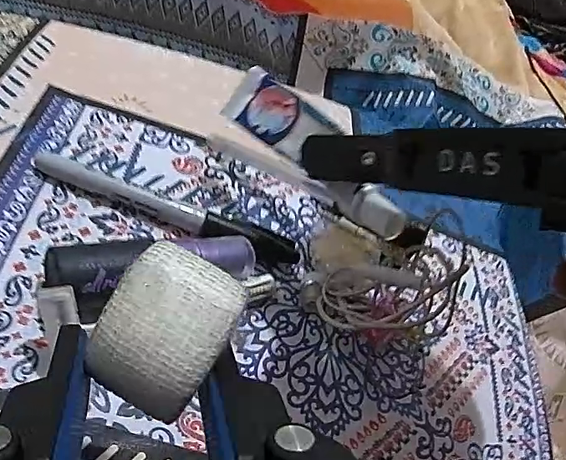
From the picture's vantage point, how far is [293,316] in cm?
23.4

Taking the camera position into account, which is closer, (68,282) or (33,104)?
(68,282)

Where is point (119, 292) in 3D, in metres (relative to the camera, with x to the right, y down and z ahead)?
(-0.033, 0.013, 0.100)

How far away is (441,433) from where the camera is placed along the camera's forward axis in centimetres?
22.9

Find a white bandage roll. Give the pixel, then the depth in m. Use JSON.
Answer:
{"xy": [165, 330], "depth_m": 0.097}

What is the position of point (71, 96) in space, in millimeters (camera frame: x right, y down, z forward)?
(-116, -76, 263)

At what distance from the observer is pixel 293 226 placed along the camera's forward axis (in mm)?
270

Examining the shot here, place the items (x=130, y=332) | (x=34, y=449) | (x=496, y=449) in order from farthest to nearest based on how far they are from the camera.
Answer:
(x=496, y=449) > (x=130, y=332) > (x=34, y=449)

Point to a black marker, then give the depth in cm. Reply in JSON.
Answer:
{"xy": [170, 209], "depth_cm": 23.0}

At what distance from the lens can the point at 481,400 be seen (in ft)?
0.833

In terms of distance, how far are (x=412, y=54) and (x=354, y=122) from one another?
143mm

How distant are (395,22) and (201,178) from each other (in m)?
0.290

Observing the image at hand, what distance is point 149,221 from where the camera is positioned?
23.2 cm

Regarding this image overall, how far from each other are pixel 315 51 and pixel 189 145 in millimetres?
201

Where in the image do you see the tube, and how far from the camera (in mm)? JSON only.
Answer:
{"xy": [278, 113], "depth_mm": 226}

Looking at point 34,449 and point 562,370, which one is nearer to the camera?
point 34,449

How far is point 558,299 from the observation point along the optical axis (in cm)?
33.2

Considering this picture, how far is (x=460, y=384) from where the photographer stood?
0.254 m

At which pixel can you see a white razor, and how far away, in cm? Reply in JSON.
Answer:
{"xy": [61, 305], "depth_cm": 15.9}

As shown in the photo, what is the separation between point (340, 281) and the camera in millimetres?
241

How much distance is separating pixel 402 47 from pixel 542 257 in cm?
22.2
